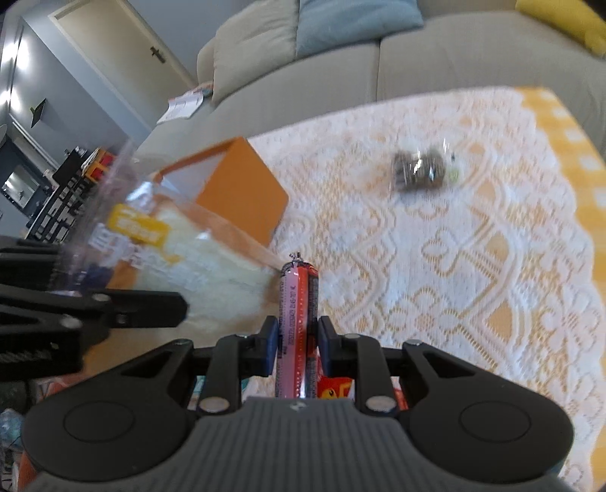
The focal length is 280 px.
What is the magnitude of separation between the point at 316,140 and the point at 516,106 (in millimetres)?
336

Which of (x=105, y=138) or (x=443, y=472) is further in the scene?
(x=105, y=138)

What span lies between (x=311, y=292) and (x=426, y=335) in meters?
0.117

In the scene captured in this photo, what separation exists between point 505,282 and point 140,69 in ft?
10.416

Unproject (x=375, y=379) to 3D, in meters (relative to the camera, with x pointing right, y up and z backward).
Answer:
(0.020, -0.032, -0.068)

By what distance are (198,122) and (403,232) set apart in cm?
102.0

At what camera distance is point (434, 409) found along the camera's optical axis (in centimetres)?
5.0

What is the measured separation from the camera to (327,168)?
39.3 centimetres

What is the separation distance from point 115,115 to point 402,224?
8.746 ft

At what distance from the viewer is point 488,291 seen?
0.195m

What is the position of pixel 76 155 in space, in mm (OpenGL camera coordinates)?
(-2425, 1091, -2225)

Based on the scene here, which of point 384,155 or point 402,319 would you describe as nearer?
point 402,319

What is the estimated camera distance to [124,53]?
183.7cm

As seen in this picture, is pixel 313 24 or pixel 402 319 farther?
pixel 313 24

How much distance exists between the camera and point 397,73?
19.20 inches

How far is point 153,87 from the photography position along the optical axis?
2.214m

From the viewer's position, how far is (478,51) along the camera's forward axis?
38.3 centimetres

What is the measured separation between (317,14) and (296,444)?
1063 millimetres

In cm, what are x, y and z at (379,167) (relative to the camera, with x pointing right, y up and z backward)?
(10.2, 11.4, -34.2)

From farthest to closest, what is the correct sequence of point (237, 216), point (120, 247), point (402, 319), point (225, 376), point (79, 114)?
point (79, 114)
point (237, 216)
point (402, 319)
point (120, 247)
point (225, 376)

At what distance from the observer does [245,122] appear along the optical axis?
0.701 meters

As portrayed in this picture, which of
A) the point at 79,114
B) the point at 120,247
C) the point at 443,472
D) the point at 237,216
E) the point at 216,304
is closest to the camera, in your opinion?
the point at 443,472

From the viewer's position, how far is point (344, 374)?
0.094 meters
